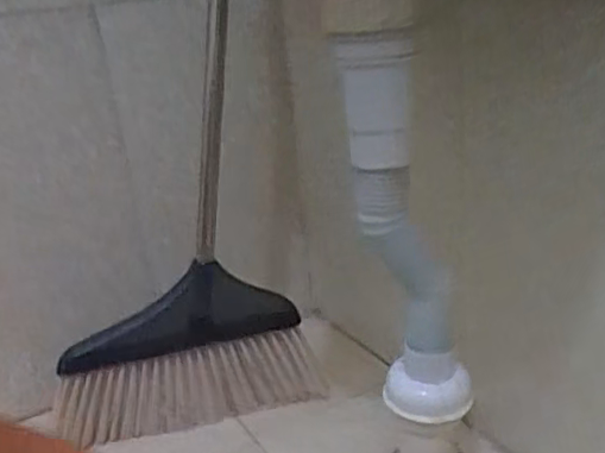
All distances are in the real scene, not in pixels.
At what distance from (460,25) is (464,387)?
0.962 feet

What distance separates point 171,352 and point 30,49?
0.34 meters

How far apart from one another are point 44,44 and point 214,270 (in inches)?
11.05

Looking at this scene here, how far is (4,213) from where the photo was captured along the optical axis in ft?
2.48

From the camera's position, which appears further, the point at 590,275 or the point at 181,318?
the point at 181,318

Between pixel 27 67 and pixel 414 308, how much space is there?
1.537 feet

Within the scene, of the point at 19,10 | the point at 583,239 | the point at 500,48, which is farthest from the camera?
the point at 19,10

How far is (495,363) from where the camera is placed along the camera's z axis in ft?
2.06

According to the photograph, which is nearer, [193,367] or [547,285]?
[547,285]

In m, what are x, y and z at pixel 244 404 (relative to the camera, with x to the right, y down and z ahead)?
(-0.065, 0.199, 0.774)

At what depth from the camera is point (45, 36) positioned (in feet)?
2.35

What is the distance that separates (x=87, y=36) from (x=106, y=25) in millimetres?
23

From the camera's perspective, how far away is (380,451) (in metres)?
0.69

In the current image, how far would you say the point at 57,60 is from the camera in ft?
2.40

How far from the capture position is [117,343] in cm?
73.2

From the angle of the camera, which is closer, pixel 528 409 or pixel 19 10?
pixel 528 409

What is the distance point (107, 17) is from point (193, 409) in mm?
412

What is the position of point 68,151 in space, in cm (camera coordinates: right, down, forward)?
(-24.5, -7.8, 75.6)

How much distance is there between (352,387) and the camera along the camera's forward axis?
0.78m

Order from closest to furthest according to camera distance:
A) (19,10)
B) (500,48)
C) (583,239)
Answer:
(583,239)
(500,48)
(19,10)

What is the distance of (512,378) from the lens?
62.0 cm

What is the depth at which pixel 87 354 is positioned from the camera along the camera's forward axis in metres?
0.73

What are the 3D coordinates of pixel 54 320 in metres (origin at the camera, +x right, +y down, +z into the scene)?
(-0.272, 0.104, 0.779)
